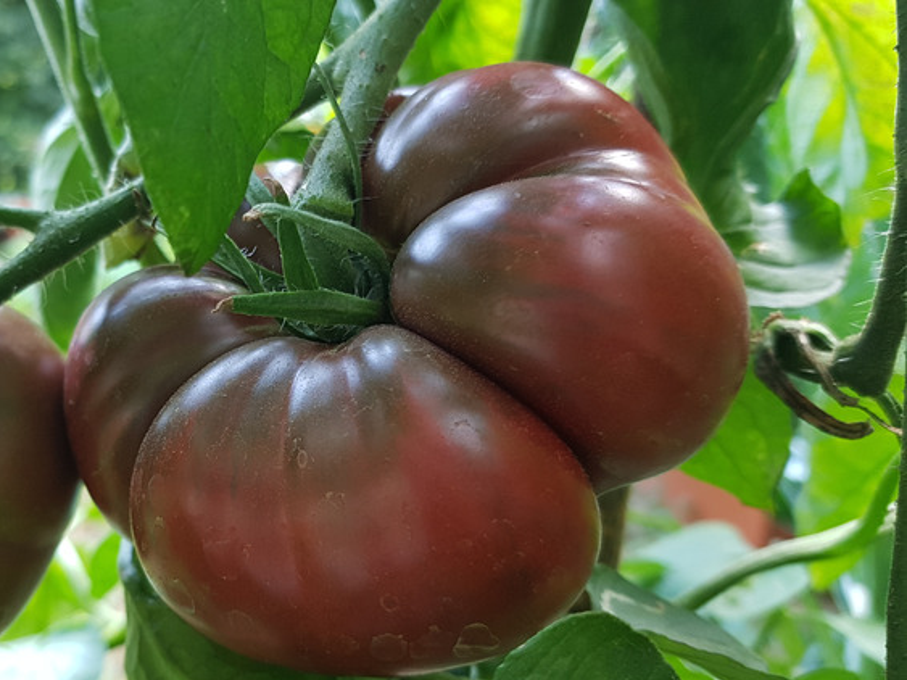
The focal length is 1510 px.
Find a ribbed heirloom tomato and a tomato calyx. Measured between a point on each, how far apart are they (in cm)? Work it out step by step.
Ribbed heirloom tomato: at (422, 402), depth ≈ 23.1 cm
Tomato calyx: at (310, 273), depth ≈ 25.1 cm
Gap across the image ≈ 2.7 cm
Depth gap = 25.1 − 23.1 = 2.0 cm
Straight-line distance = √(gap across the image² + depth gap²) = √(2.7² + 2.0²) = 3.4 cm
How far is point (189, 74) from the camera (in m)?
0.209
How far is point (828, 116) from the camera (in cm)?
39.9
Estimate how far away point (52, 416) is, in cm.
29.9
